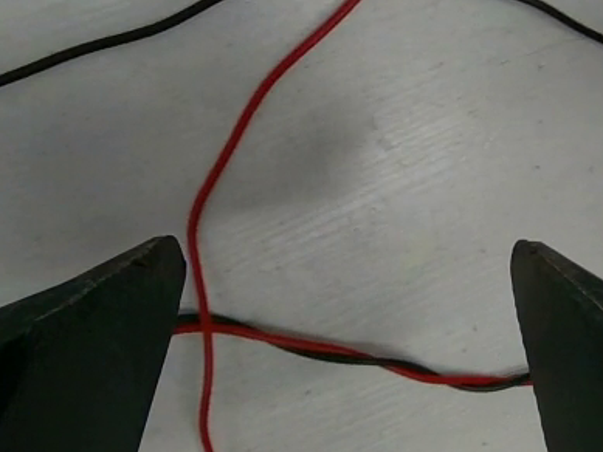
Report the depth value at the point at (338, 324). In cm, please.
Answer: 23.3
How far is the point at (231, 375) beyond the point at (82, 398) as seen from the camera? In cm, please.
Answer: 12.5
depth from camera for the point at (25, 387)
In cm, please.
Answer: 9.2
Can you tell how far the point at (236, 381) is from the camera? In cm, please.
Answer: 23.4
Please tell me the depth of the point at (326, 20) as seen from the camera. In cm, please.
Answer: 19.3
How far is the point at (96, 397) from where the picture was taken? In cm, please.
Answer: 11.4
